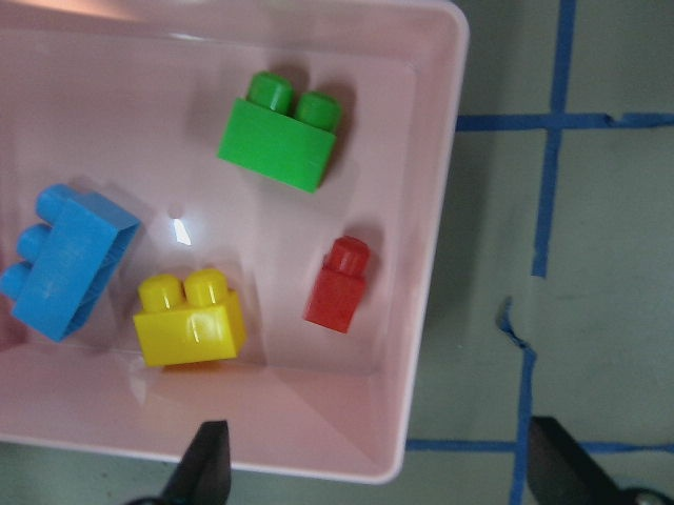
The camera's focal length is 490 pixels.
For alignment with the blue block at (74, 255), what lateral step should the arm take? 18.1 cm to the left, more or less.
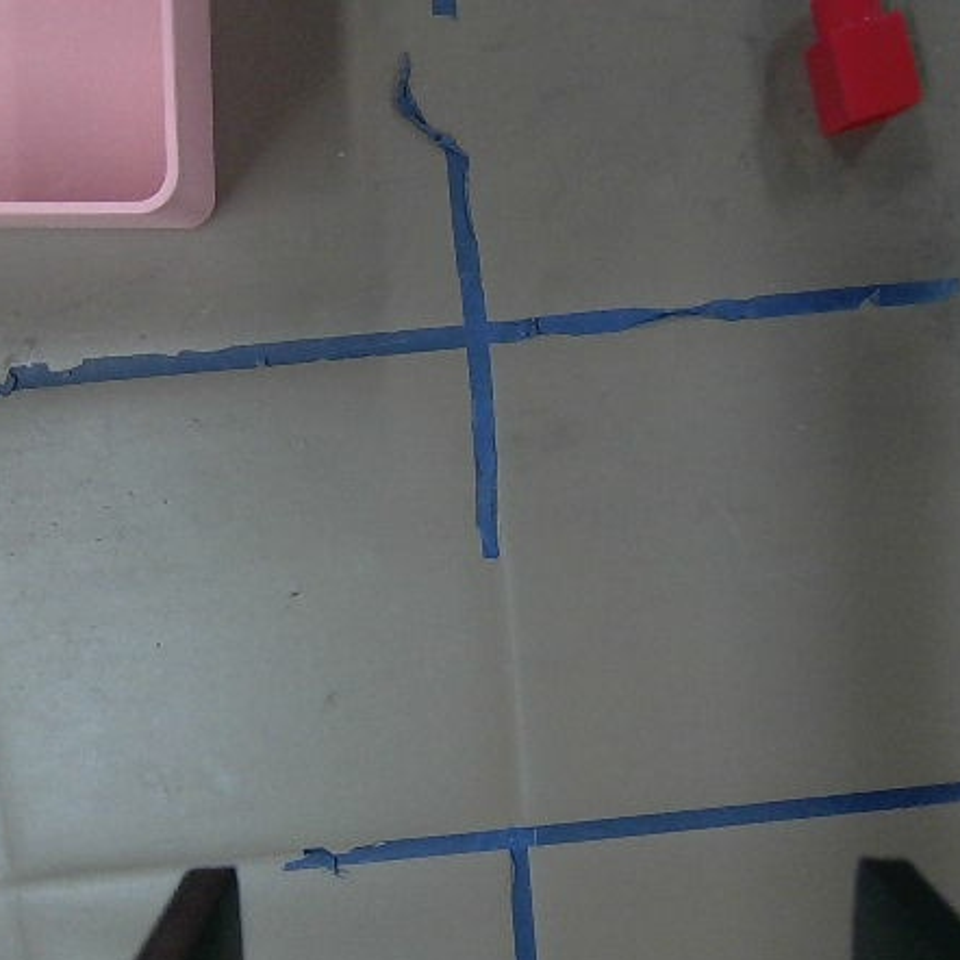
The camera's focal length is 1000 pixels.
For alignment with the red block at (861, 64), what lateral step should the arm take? 14.8 cm to the right, more or less.
